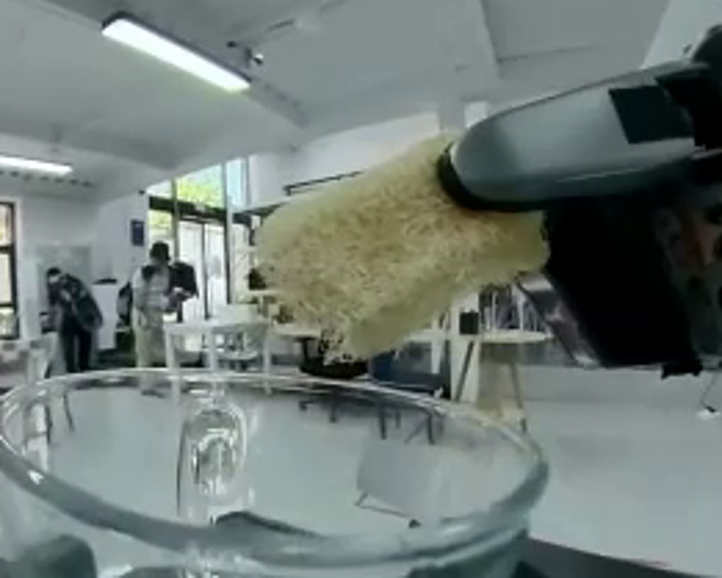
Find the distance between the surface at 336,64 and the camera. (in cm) Close to 331.4 cm.
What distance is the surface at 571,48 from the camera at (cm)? 325.0 cm from the camera.
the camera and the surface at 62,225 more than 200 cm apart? yep
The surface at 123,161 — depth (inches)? About 164.0 in.
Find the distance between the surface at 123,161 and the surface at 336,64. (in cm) I'd say 264.5 cm.
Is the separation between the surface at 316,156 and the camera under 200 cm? nope
